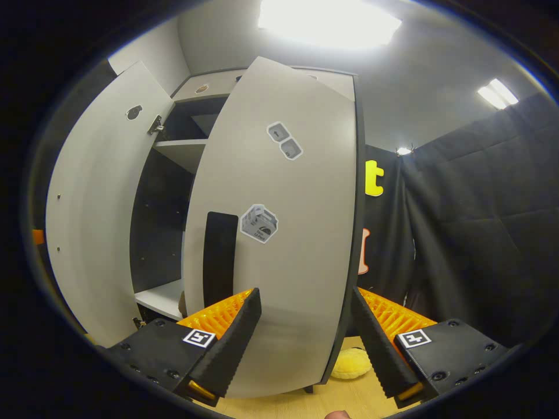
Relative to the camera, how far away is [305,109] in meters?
0.326

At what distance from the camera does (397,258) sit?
903mm

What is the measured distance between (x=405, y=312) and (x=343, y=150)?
1.021 feet

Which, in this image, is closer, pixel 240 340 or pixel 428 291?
pixel 240 340

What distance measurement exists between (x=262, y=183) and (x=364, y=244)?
916 mm

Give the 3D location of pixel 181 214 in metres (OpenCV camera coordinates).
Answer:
(-0.351, 0.017, 0.596)

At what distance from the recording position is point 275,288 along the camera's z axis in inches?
10.74

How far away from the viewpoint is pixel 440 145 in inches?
26.70

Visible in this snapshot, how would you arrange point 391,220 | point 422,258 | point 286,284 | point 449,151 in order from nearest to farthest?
point 286,284
point 449,151
point 422,258
point 391,220

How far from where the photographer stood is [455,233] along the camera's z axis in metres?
0.566

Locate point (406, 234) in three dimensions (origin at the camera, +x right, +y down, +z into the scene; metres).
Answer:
(0.743, 0.165, 0.903)

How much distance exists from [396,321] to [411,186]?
1.171m

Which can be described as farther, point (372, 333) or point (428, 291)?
point (428, 291)

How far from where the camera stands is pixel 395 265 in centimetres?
90.0

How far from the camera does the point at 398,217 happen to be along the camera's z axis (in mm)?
980

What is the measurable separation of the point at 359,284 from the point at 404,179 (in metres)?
0.830

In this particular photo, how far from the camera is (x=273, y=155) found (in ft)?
0.997

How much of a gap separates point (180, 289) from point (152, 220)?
0.815 feet

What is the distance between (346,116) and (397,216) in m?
0.923

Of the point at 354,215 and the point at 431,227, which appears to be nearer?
the point at 354,215

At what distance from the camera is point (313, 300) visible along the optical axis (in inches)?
10.72

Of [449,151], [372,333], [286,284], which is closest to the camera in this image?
[372,333]

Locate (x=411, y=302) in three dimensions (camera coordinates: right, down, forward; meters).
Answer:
(0.743, 0.622, 0.750)
